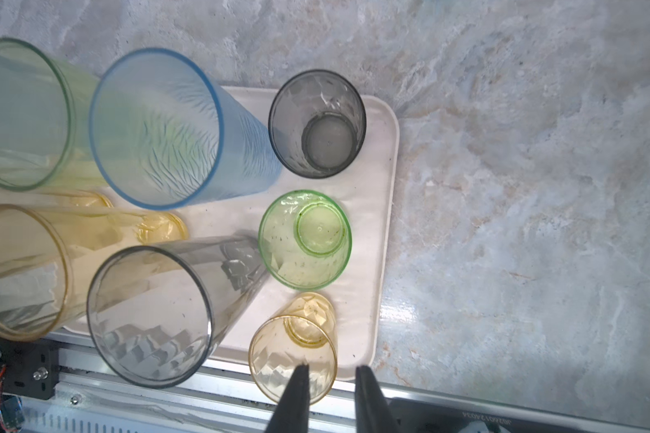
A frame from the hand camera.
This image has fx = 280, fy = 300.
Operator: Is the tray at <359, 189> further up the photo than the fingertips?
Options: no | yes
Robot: yes
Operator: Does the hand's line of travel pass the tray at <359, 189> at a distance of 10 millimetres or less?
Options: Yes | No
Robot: No
